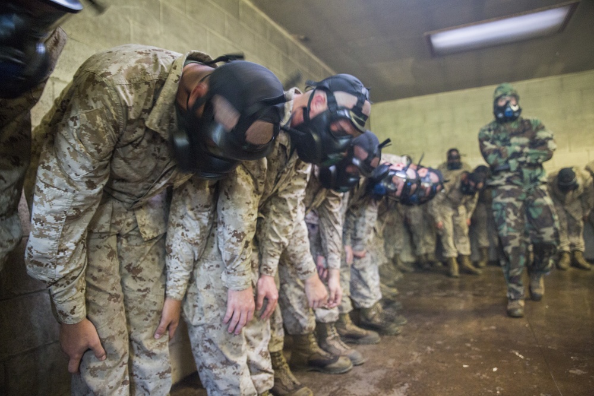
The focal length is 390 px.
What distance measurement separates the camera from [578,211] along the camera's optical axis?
5.61 meters

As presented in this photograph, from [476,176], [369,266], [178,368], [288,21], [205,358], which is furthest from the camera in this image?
[476,176]

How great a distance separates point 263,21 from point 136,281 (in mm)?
3064

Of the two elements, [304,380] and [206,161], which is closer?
[206,161]

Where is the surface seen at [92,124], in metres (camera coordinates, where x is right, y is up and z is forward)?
(-0.58, 0.21, 1.11)

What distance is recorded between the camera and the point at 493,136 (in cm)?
388

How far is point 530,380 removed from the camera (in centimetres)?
214

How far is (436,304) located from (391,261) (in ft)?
6.15

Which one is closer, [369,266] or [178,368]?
[178,368]

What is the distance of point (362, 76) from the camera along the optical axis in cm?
588

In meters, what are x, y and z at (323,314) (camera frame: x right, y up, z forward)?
(0.17, -0.76, 2.56)

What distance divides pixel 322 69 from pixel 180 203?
14.0 ft

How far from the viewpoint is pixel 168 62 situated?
4.21ft

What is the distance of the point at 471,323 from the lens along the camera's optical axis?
10.4 feet

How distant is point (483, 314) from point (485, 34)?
3.16 meters

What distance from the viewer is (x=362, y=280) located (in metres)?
3.11

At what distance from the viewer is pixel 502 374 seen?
7.28 ft

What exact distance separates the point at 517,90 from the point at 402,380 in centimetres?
618

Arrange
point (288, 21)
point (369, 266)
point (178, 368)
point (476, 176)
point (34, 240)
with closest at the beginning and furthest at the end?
point (34, 240) < point (178, 368) < point (369, 266) < point (288, 21) < point (476, 176)

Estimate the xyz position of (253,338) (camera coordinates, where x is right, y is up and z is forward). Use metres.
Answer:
(-0.20, -0.65, 1.81)

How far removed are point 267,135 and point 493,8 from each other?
379 cm

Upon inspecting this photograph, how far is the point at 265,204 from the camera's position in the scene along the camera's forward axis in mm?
1923
